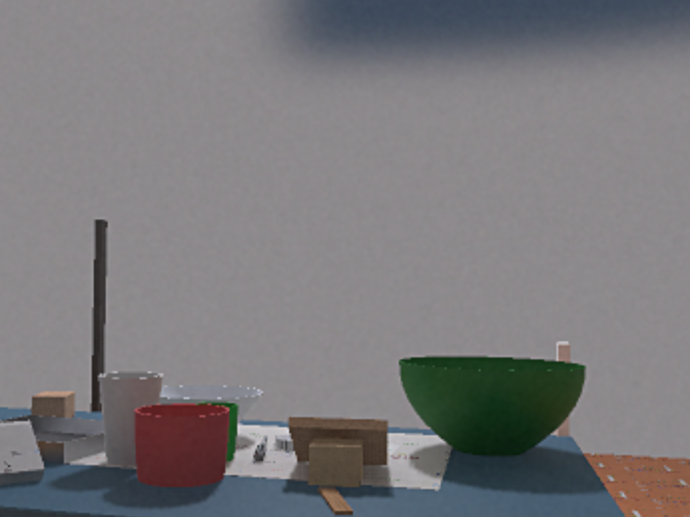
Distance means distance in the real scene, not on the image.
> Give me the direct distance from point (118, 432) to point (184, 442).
132 millimeters
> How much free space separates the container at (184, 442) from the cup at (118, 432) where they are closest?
19 millimeters
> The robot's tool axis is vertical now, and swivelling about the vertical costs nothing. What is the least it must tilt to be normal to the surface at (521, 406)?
66°
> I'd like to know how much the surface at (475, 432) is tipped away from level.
47°
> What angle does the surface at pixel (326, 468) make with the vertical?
0°
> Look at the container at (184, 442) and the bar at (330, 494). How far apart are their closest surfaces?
113 millimeters
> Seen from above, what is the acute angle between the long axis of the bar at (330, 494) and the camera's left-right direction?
78°
